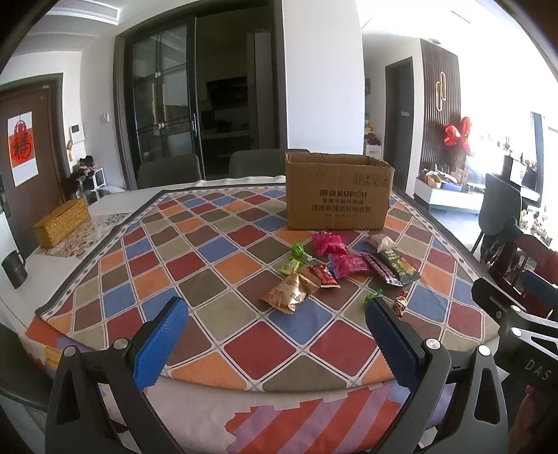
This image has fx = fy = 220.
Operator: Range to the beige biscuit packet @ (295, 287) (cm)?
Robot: Approximately 28.0 centimetres.
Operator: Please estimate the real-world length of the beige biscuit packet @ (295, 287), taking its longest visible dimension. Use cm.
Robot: Roughly 5.8 centimetres.
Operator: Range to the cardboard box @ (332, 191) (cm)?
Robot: About 42.3 centimetres.
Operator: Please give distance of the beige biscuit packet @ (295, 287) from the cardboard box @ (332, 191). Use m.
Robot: About 0.233 metres.
